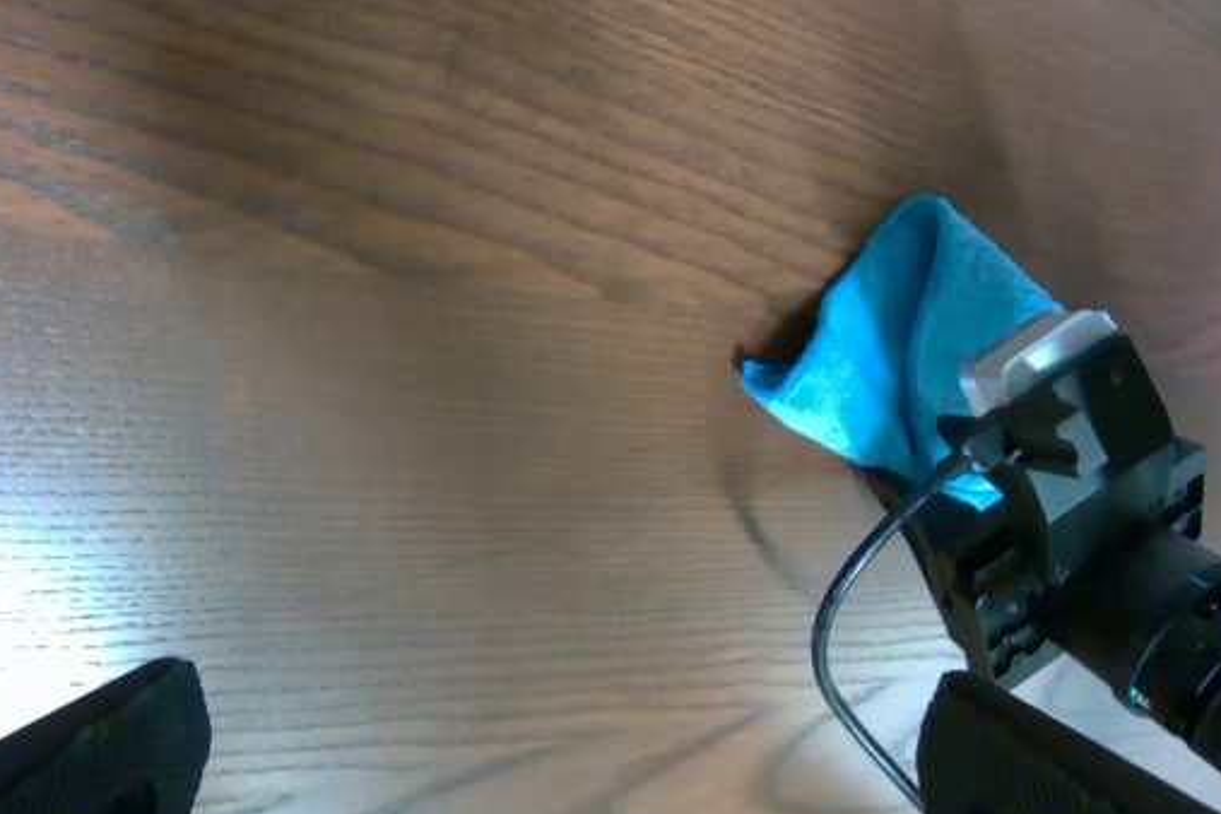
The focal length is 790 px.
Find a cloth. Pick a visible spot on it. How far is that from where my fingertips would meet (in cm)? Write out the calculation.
Where the fingertips would meet: at (549, 703), depth ≈ 9.5 cm
Cloth: at (933, 295), depth ≈ 34.9 cm
Forward = object depth - fingertip depth = 34.9 - 9.5 = 25.4 cm
Right of the fingertips ≈ 16.9 cm
Down from the fingertips ≈ -9.3 cm
Total distance = sqrt(forward^2 + right^2 + down^2) = sqrt(25.4^2 + 16.9^2 + (-9.3)^2) = 31.9 cm
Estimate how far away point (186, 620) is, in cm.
24.7
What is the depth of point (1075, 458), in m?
0.25
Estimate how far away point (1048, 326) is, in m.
0.25
